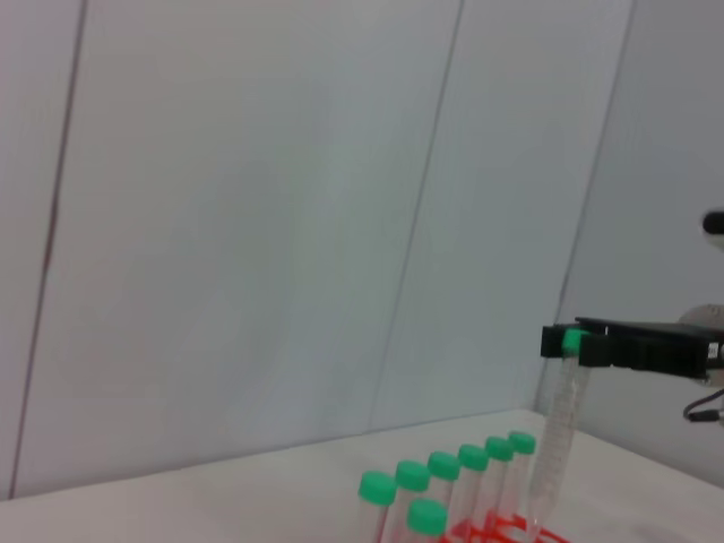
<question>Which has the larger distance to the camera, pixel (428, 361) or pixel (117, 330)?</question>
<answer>pixel (428, 361)</answer>
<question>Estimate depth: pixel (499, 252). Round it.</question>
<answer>around 90 centimetres</answer>
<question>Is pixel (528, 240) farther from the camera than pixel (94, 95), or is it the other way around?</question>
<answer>pixel (528, 240)</answer>
